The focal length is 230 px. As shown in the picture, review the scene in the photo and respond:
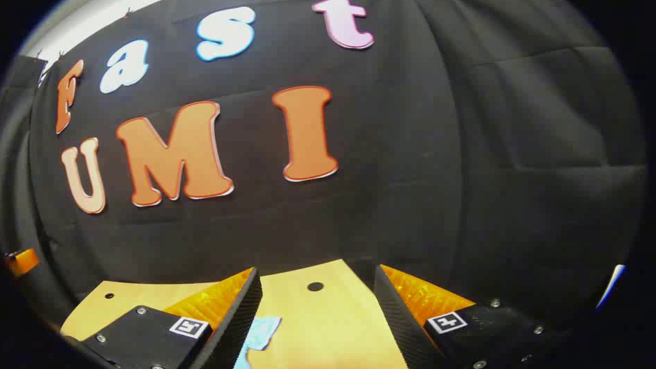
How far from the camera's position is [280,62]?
0.55 metres

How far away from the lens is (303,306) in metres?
0.53

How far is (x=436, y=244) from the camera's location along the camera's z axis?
74.6cm

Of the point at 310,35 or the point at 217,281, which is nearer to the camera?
the point at 310,35

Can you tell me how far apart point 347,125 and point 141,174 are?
661 mm

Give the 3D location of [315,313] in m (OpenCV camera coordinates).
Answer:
(-0.026, 0.384, 0.496)

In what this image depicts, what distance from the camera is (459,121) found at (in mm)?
627

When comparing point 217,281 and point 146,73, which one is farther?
point 217,281

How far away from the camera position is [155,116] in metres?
0.48

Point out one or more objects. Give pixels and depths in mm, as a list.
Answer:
- shirt [255,335]: 413 mm

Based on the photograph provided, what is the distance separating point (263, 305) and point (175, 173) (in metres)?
0.51

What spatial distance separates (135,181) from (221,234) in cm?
34.4

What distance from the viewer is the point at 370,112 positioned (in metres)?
0.66

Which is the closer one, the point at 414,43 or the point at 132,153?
the point at 132,153

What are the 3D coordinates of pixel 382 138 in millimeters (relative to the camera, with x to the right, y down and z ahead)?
(177, -165, 688)

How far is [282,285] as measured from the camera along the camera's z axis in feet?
2.16

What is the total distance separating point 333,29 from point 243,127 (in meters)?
0.46

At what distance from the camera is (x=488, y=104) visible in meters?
0.52
